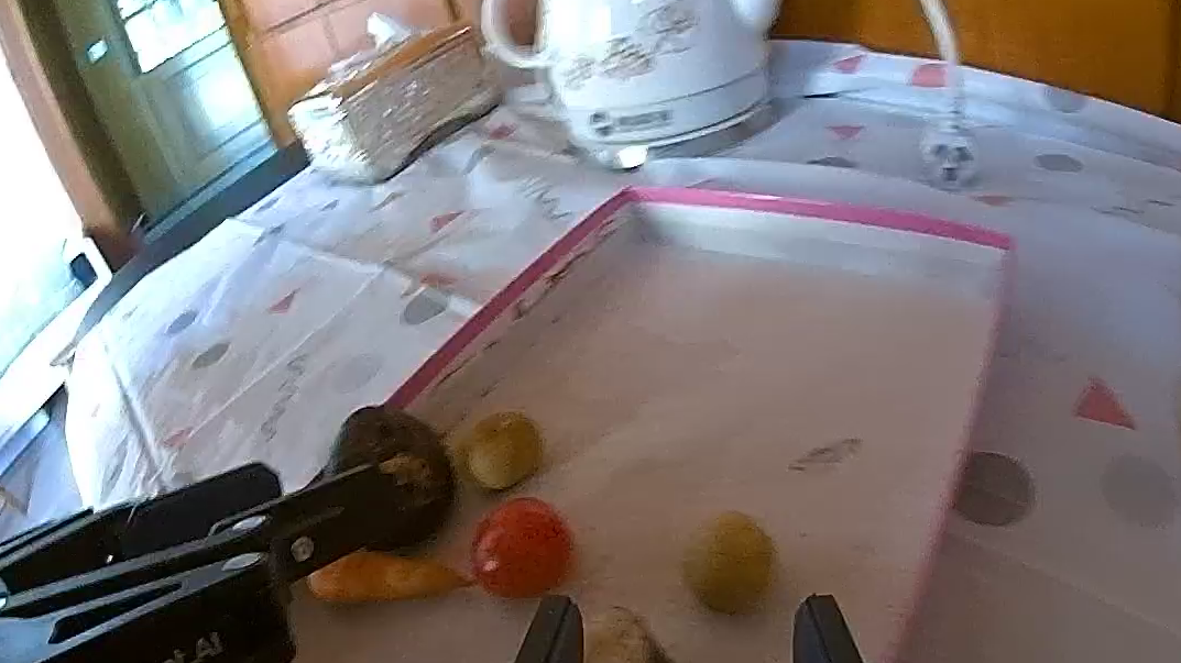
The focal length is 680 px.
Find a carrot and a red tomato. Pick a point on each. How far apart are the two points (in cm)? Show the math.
Carrot: pixel (383, 575), depth ≈ 19.4 cm
Red tomato: pixel (523, 531), depth ≈ 18.6 cm
Gap in the image plane ≈ 5.1 cm
Depth gap = 19.4 − 18.6 = 0.8 cm
Total distance = √(gap in the image plane² + depth gap²) = √(5.1² + 0.8²) = 5.2 cm
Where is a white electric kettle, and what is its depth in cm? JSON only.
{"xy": [658, 34], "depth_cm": 35.1}
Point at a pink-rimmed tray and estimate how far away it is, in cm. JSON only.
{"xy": [953, 435], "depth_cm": 21.0}
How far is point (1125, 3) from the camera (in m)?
0.296
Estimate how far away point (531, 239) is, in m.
0.358
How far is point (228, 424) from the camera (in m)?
0.302
